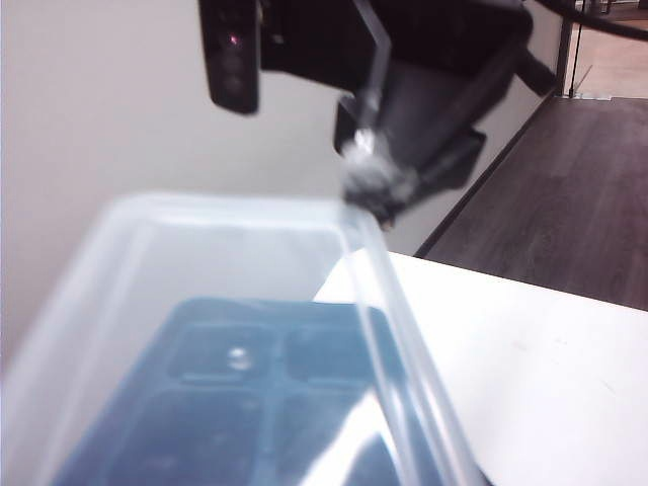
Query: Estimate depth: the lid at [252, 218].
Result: From where the picture was taken, the lid at [252, 218] is about 17.2 centimeters away.
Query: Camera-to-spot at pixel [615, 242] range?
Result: The spot at pixel [615, 242] has a depth from the camera of 167.8 centimeters.
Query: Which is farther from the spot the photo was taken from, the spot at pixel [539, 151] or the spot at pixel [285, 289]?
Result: Given the spot at pixel [539, 151] and the spot at pixel [285, 289], the farther one from the lens is the spot at pixel [539, 151].
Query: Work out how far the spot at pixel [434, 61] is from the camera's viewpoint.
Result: Seen from the camera, the spot at pixel [434, 61] lies at a depth of 14.5 centimeters.
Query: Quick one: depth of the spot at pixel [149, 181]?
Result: The spot at pixel [149, 181] sits 69.0 centimeters from the camera.
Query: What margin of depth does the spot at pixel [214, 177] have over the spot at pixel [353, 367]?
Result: The additional distance from the camera to the spot at pixel [214, 177], beyond the spot at pixel [353, 367], is 64.4 centimeters.
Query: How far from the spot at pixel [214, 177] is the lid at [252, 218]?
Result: The actual distance between the lid at [252, 218] and the spot at pixel [214, 177] is close to 64.9 centimeters.
